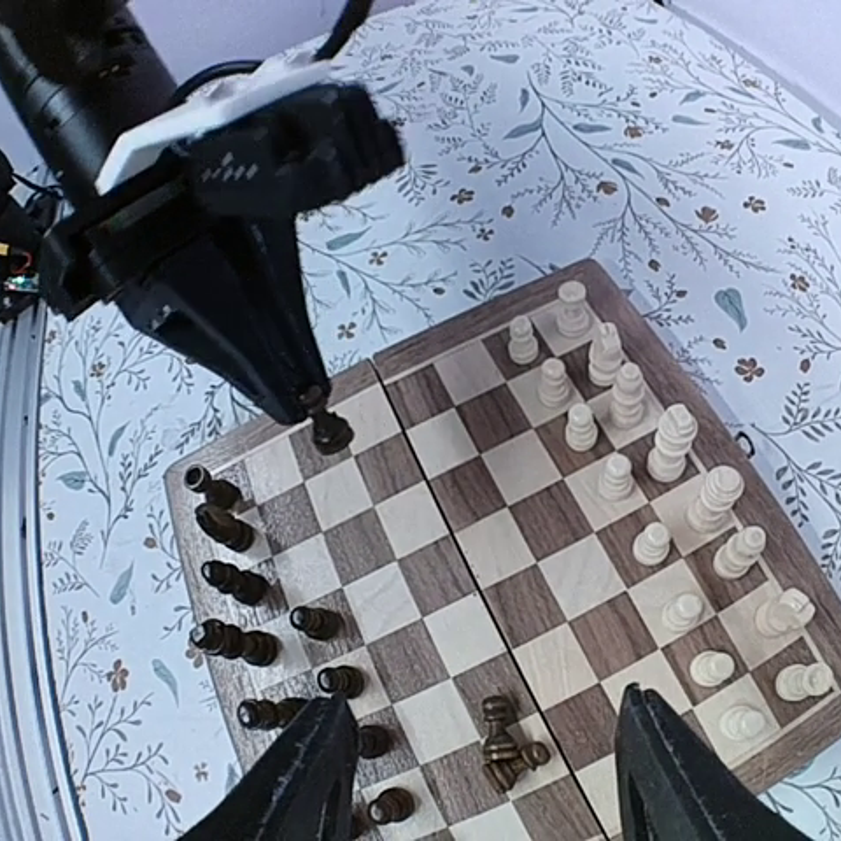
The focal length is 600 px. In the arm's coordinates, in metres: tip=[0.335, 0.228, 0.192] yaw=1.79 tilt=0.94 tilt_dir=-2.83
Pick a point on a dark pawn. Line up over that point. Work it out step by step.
Dark pawn: at (235, 582)
Going straight down, the gripper lands at: (533, 713)
Gap right in the picture ~ -0.132 m
Gap up in the picture ~ 0.057 m
Picture right, in the arm's axes = (cos(yaw), sin(yaw)) = (cos(1.79), sin(1.79)) = (-0.217, 0.976)
Picture up, in the arm's axes = (-sin(yaw), cos(yaw)) = (-0.976, -0.217)
Move = gap right * picture right + gap up * picture up = -0.132 * (-0.217, 0.976) + 0.057 * (-0.976, -0.217) = (-0.027, -0.141) m
Goal = tip + move = (0.335, 0.228) + (-0.027, -0.141) = (0.308, 0.087) m
Distance to move = sqrt((-0.027)**2 + (-0.141)**2) = 0.144 m
Lined up already (within 0.02 m)? 0.144 >= 0.02, so no
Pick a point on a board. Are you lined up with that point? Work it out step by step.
Board: at (458, 433)
Going straight down, the gripper lands at: (533, 713)
Gap right in the picture ~ -0.030 m
Gap up in the picture ~ 0.137 m
Picture right, in the arm's axes = (cos(yaw), sin(yaw)) = (cos(1.79), sin(1.79)) = (-0.217, 0.976)
Picture up, in the arm's axes = (-sin(yaw), cos(yaw)) = (-0.976, -0.217)
Move = gap right * picture right + gap up * picture up = -0.030 * (-0.217, 0.976) + 0.137 * (-0.976, -0.217) = (-0.127, -0.059) m
Goal = tip + move = (0.335, 0.228) + (-0.127, -0.059) = (0.208, 0.169) m
Distance to move = sqrt((-0.127)**2 + (-0.059)**2) = 0.140 m
Lined up (within 0.02 m)? 0.140 >= 0.02, so no
